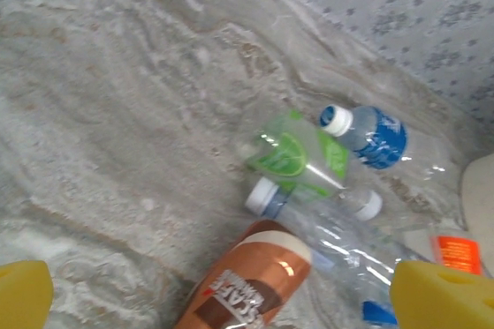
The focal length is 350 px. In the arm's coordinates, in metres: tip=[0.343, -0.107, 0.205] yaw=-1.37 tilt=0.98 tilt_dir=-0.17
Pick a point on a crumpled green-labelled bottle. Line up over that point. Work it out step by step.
Crumpled green-labelled bottle: at (296, 154)
Where the gripper would land: (96, 300)
Error right in the image ~ 0.141 m
Error up in the image ~ 0.117 m
Image right, in the arm's axes = (cos(yaw), sin(yaw)) = (cos(-1.37), sin(-1.37)) = (0.199, -0.980)
Image up, in the arm's axes = (-sin(yaw), cos(yaw)) = (0.980, 0.199)
Move = error right * image right + error up * image up = 0.141 * (0.199, -0.980) + 0.117 * (0.980, 0.199) = (0.143, -0.115) m
Target = tip + move = (0.343, -0.107) + (0.143, -0.115) = (0.486, -0.222) m
Distance to move = sqrt(0.143**2 + (-0.115)**2) = 0.184 m
Lined up to begin with (within 0.02 m)? 0.184 >= 0.02, so no
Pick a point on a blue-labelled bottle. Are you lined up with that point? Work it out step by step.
Blue-labelled bottle: at (374, 137)
Where the gripper would land: (96, 300)
Error right in the image ~ 0.248 m
Error up in the image ~ 0.160 m
Image right, in the arm's axes = (cos(yaw), sin(yaw)) = (cos(-1.37), sin(-1.37)) = (0.199, -0.980)
Image up, in the arm's axes = (-sin(yaw), cos(yaw)) = (0.980, 0.199)
Move = error right * image right + error up * image up = 0.248 * (0.199, -0.980) + 0.160 * (0.980, 0.199) = (0.206, -0.211) m
Target = tip + move = (0.343, -0.107) + (0.206, -0.211) = (0.549, -0.318) m
Distance to move = sqrt(0.206**2 + (-0.211)**2) = 0.295 m
Lined up (within 0.02 m)? 0.295 >= 0.02, so no
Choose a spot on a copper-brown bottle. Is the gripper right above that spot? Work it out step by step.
Copper-brown bottle: at (242, 290)
Where the gripper would land: (96, 300)
Error right in the image ~ 0.085 m
Error up in the image ~ 0.006 m
Image right, in the arm's axes = (cos(yaw), sin(yaw)) = (cos(-1.37), sin(-1.37)) = (0.199, -0.980)
Image up, in the arm's axes = (-sin(yaw), cos(yaw)) = (0.980, 0.199)
Move = error right * image right + error up * image up = 0.085 * (0.199, -0.980) + 0.006 * (0.980, 0.199) = (0.023, -0.082) m
Target = tip + move = (0.343, -0.107) + (0.023, -0.082) = (0.366, -0.189) m
Distance to move = sqrt(0.023**2 + (-0.082)**2) = 0.085 m
Lined up (within 0.02 m)? 0.085 >= 0.02, so no
